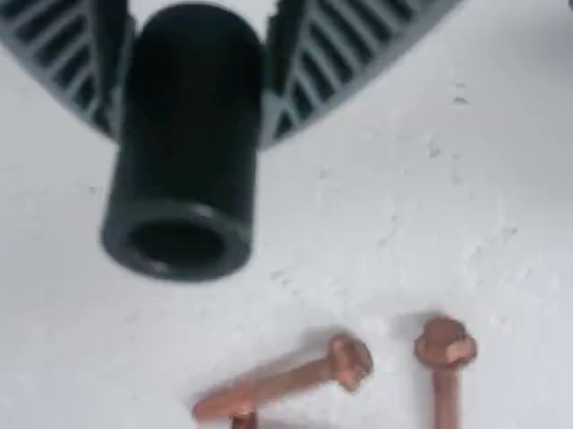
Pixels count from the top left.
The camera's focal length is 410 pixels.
Q1. What is the distance between the camera and point x=218, y=405?
A: 0.356 m B: 0.216 m C: 0.131 m
A1. B

Q2. What is the distance between the camera and point x=467, y=399?
A: 0.211 m B: 0.044 m C: 0.463 m D: 0.097 m
A2. A

Q3. What is the distance between the camera and point x=426, y=379?
A: 0.343 m B: 0.531 m C: 0.221 m
A3. C

Q4. What is the distance between the camera and point x=269, y=410?
A: 0.422 m B: 0.217 m
A4. B

Q5. What is the distance between the camera and point x=331, y=392?
A: 0.657 m B: 1.135 m C: 0.381 m D: 0.221 m
A5. D

Q6. Compute the norm of the vector from point x=426, y=379 to point x=269, y=410.
A: 0.087 m B: 0.036 m C: 0.056 m D: 0.023 m
A6. A

Q7. Please compute the straight-line distance between point x=218, y=405 and point x=331, y=392.
A: 0.086 m B: 0.061 m C: 0.042 m D: 0.030 m
A7. B

